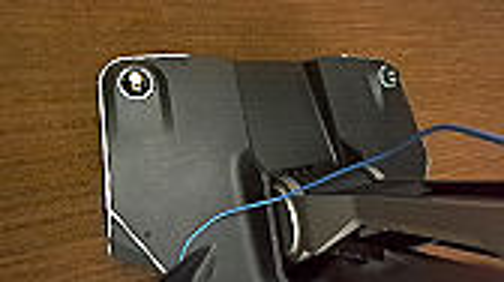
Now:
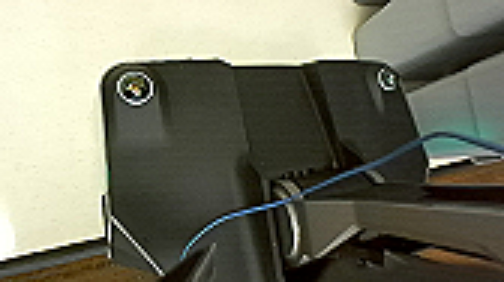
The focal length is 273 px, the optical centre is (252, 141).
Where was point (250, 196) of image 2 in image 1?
[250, 192]
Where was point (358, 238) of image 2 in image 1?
[358, 233]
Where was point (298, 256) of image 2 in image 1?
[298, 252]
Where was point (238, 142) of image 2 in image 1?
[238, 138]
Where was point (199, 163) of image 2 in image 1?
[199, 158]
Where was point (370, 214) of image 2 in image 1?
[370, 208]
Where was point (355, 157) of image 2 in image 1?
[355, 154]
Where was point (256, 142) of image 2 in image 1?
[256, 138]
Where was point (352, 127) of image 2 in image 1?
[352, 124]
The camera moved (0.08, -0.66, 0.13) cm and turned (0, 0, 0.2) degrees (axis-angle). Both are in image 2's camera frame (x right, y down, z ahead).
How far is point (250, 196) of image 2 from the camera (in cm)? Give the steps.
In image 1: (250, 192)
Lens distortion: small
Without the rotation = (250, 192) rotated by (0, 0, -0.2) degrees = (250, 192)
Parallax in y = 192 - 196 = -4 px, too small to triangulate
Depth by eye ≈ 43.0 cm
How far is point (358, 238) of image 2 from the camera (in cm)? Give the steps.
In image 1: (358, 233)
Lens distortion: small
Without the rotation = (358, 233) rotated by (0, 0, -0.2) degrees = (358, 233)
Parallax in y = 233 - 238 = -5 px, too small to triangulate
Depth by eye ≈ 34.4 cm
